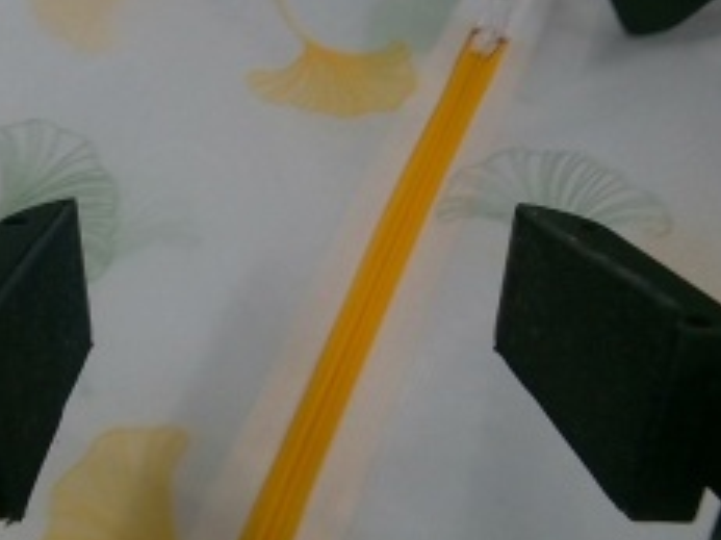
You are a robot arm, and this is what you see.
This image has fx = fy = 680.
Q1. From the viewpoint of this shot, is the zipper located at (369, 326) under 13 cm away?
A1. No

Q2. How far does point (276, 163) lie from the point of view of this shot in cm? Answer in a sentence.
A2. Point (276, 163) appears at a camera distance of 18.3 cm.

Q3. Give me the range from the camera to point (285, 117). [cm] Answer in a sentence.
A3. The distance between the lens and point (285, 117) is 19.1 cm.

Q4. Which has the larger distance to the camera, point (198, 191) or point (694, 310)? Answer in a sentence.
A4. Of the pair point (198, 191) and point (694, 310), the one farther out is point (198, 191).

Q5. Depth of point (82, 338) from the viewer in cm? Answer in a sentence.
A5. Measured from the camera, point (82, 338) is 9.5 cm away.

